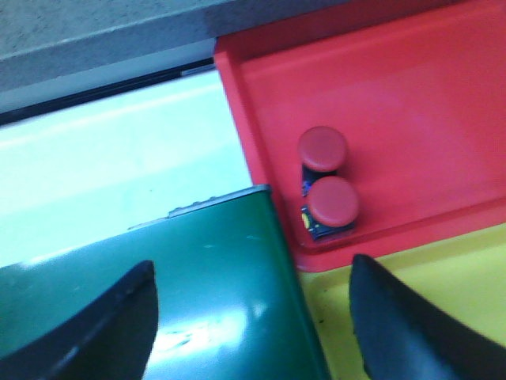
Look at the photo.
For the red tray near (412, 87) versus the red button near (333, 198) in the camera frame, the vertical direction is up.
Sliding the yellow tray near (457, 272) over to the red button would move it in the image in this vertical direction: up.
The horizontal direction the red tray near (412, 87) must move in the image to reach the red button is left.
direction to move the yellow tray near (457, 272) to reach the red button, left or right: left
